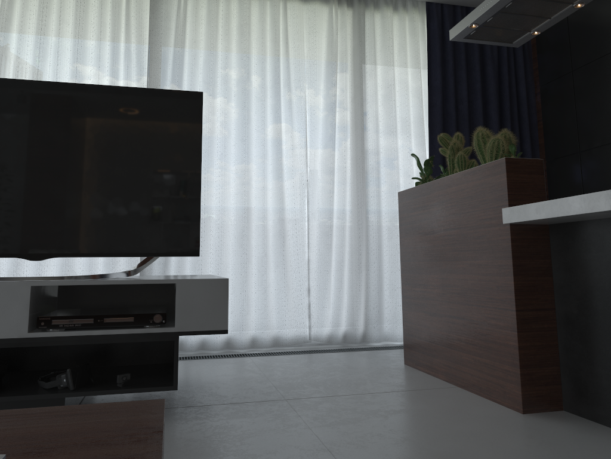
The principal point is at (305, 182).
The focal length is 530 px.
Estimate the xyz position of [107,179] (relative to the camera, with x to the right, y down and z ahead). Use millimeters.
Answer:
(-799, -11, 2123)

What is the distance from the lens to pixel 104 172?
212cm

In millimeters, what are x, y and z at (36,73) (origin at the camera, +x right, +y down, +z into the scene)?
(-1720, -696, 3364)

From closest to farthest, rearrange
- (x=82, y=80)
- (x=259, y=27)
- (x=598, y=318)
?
(x=598, y=318) < (x=82, y=80) < (x=259, y=27)

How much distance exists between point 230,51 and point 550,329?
271 cm

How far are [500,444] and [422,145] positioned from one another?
2.57m

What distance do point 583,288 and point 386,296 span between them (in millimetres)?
1955

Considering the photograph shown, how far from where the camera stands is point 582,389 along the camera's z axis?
190 centimetres

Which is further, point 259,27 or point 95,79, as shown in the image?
point 259,27

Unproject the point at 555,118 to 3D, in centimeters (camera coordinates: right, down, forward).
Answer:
(190, -49, 399)

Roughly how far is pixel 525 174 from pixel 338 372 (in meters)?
1.39

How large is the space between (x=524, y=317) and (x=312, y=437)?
92cm

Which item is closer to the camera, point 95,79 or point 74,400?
point 74,400

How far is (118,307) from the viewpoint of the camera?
2.30m

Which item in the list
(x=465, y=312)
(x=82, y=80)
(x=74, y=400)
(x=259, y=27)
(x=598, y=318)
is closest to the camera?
(x=598, y=318)

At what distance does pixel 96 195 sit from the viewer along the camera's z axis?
2103mm

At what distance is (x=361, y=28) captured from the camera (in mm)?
3961

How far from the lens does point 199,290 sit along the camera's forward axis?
1.94m

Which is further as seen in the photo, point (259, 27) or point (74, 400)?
point (259, 27)

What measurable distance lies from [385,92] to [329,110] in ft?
1.61

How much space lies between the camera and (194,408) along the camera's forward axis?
206 centimetres

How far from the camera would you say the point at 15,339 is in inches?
69.9

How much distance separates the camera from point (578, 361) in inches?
75.6
